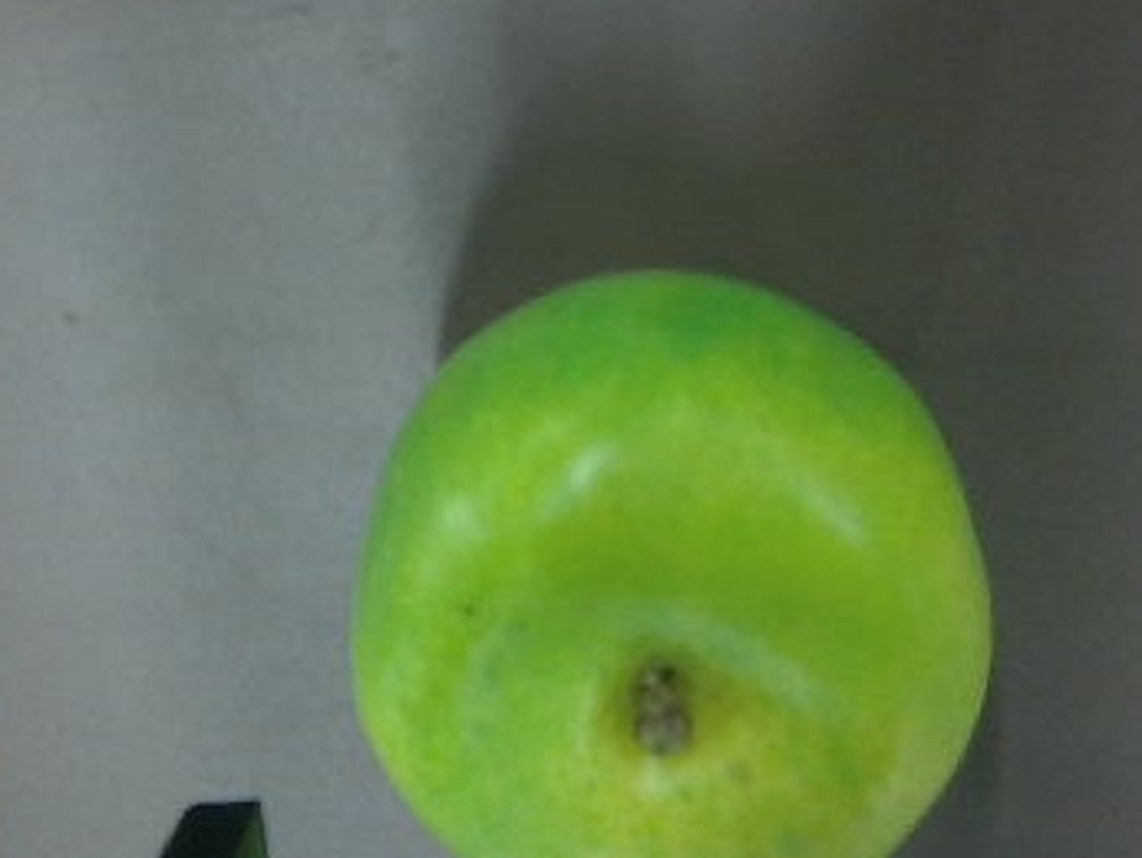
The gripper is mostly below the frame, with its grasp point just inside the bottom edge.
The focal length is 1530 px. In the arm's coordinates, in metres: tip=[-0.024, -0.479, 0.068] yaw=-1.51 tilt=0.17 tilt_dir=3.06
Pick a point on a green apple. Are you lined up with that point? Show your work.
Green apple: pixel (668, 602)
Spot straight below the gripper: (717, 729)
Gap right in the picture ≈ -0.006 m
Gap up in the picture ≈ 0.016 m
Picture right, in the arm's axes = (cos(yaw), sin(yaw)) = (cos(-1.51), sin(-1.51)) = (0.061, -0.998)
Picture up, in the arm's axes = (-sin(yaw), cos(yaw)) = (0.998, 0.061)
Move = gap right * picture right + gap up * picture up = -0.006 * (0.061, -0.998) + 0.016 * (0.998, 0.061) = (0.016, 0.007) m
Target = tip + move = (-0.024, -0.479) + (0.016, 0.007) = (-0.008, -0.472) m
Distance to move = sqrt(0.016^2 + 0.007^2) = 0.017 m
Lined up (within 0.02 m)? 0.017 < 0.02, so yes
